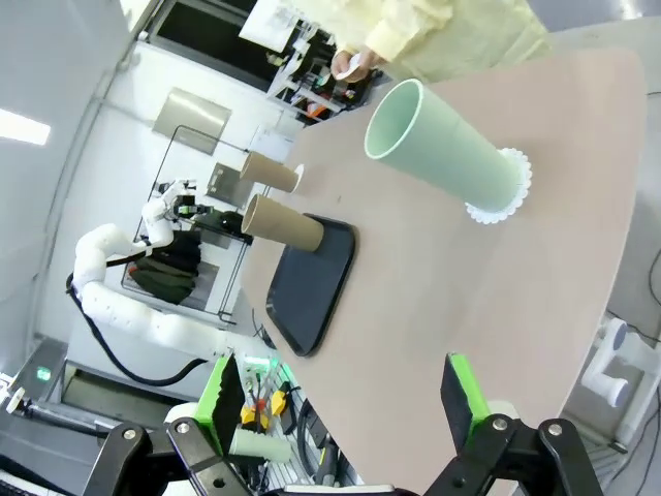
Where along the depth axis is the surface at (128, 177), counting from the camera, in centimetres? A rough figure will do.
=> 395 centimetres
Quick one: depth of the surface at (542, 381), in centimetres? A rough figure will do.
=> 28 centimetres
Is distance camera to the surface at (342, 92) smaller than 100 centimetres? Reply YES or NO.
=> NO
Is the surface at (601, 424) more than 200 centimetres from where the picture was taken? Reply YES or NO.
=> NO
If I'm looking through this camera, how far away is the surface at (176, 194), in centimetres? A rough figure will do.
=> 125 centimetres
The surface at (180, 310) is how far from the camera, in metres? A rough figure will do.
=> 4.41 metres
